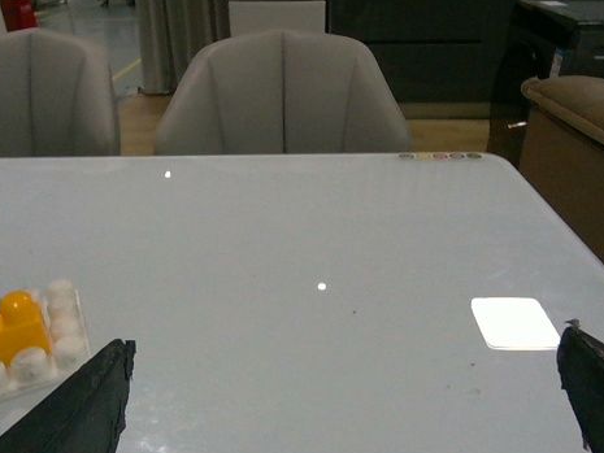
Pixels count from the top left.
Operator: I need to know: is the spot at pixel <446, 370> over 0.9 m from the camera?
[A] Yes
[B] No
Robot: [B]
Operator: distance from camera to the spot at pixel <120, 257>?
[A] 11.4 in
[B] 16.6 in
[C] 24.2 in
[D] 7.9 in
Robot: [C]
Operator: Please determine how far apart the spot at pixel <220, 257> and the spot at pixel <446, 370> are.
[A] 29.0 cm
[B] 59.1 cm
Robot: [A]
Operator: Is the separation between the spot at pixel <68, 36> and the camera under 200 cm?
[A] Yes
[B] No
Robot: [A]
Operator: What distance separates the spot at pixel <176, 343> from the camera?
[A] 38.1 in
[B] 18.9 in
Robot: [B]
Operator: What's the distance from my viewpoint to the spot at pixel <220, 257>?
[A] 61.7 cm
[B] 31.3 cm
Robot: [A]
